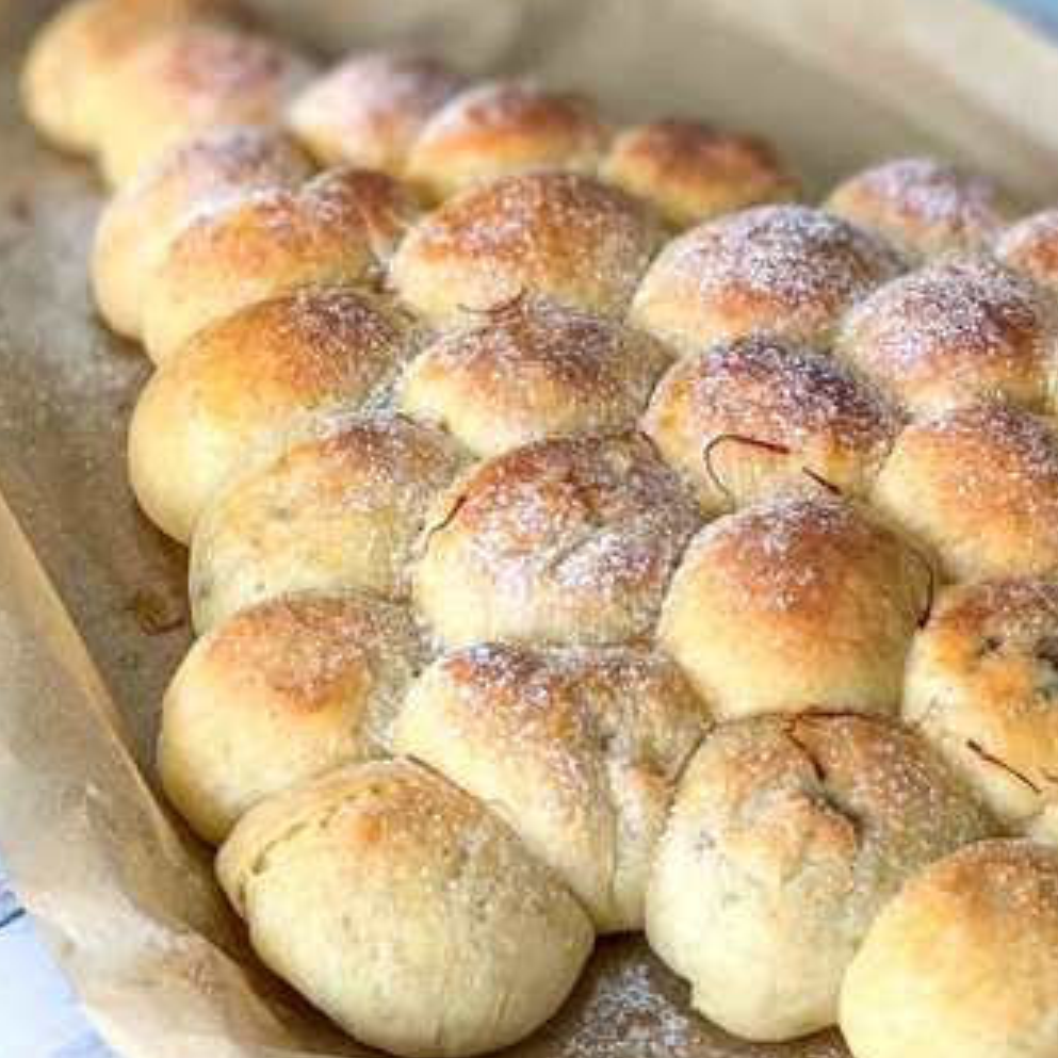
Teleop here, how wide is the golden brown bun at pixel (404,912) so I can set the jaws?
about 6.0 cm
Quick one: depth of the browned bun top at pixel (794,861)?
about 61.1 cm
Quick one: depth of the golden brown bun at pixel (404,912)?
about 61.0 cm
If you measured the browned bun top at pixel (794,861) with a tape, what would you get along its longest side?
about 5.7 cm
